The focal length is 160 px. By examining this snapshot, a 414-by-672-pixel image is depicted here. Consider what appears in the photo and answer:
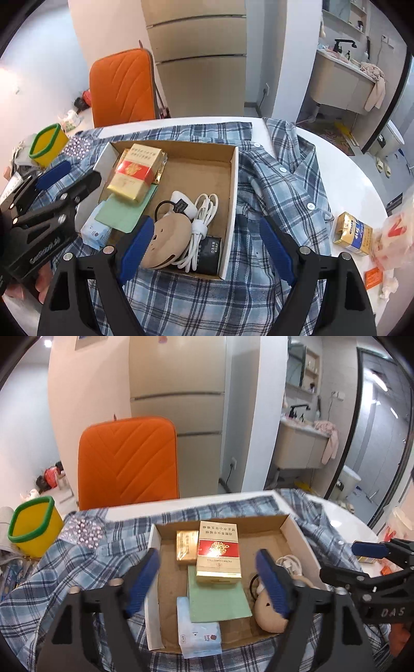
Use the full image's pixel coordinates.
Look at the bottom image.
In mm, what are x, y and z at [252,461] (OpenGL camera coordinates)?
(363, 367, -1168)

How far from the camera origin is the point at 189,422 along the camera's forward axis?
0.794 meters

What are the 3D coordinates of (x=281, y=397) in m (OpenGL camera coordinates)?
(0.550, 0.801, -0.846)

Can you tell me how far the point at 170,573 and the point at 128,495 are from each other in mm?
273

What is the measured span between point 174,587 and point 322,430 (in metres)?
1.753

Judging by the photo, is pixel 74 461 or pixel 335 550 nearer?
pixel 335 550

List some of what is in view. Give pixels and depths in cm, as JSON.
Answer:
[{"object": "cardboard box", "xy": [297, 540], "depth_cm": 23.9}, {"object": "green card", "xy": [220, 599], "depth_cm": 16.8}, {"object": "smaller gold pack", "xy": [186, 548], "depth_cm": 22.8}]

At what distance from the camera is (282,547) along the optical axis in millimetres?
262

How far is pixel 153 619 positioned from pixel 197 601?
58 mm

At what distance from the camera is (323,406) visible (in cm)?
121.8

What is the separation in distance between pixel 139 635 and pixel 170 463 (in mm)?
331

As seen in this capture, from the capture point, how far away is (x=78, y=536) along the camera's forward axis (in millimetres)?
225

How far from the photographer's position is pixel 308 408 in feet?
3.743

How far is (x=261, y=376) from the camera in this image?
72.8 centimetres

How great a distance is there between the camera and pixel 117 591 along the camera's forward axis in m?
0.061

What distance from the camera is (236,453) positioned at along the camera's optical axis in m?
1.279

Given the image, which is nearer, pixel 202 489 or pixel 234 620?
pixel 234 620

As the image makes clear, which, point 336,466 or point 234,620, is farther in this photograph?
point 336,466
